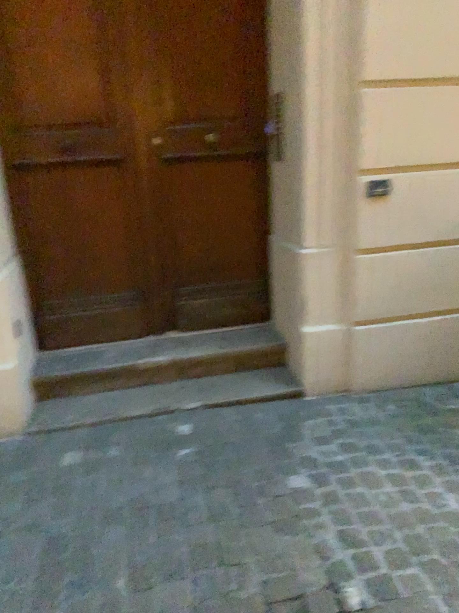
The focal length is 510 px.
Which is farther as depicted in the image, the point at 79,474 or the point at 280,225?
the point at 280,225

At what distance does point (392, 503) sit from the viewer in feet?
6.27

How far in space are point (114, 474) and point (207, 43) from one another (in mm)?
2154

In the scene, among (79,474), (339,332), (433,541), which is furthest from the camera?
(339,332)

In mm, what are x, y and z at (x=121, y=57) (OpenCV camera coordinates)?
(-538, -1222, 2576)

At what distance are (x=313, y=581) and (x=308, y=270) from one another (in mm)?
1391

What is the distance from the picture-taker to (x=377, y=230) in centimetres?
250

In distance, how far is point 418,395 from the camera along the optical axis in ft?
8.82

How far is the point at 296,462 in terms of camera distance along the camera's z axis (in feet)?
7.08

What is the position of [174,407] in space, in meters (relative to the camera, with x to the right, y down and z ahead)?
(-0.27, 0.55, 2.59)

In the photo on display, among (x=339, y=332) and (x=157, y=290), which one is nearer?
(x=339, y=332)

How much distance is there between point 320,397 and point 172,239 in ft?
3.91

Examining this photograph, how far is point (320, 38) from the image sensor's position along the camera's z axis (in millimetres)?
2225

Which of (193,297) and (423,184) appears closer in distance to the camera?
(423,184)

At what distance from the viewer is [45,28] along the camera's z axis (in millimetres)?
2471

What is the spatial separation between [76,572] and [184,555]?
0.35m

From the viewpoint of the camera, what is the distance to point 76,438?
7.71ft

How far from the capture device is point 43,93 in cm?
254

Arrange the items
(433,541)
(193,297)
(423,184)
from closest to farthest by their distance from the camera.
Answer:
(433,541), (423,184), (193,297)

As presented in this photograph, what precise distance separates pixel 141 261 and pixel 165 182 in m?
0.46

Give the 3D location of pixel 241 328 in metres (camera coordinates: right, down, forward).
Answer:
(0.08, 0.17, 3.06)

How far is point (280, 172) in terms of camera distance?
108 inches

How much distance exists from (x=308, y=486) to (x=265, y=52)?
2126mm
